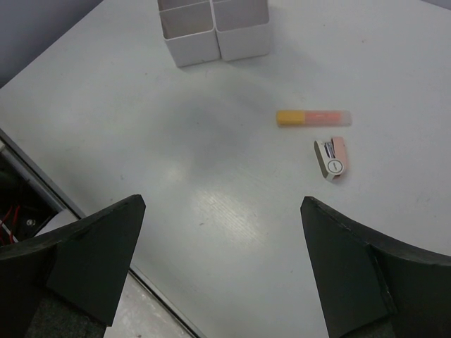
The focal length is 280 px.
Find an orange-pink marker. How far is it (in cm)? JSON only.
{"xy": [287, 117], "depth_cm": 44.8}
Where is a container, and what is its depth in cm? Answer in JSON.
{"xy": [242, 20], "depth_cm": 49.8}
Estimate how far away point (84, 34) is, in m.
0.624
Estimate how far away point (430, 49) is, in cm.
48.0
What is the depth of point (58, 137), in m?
0.521
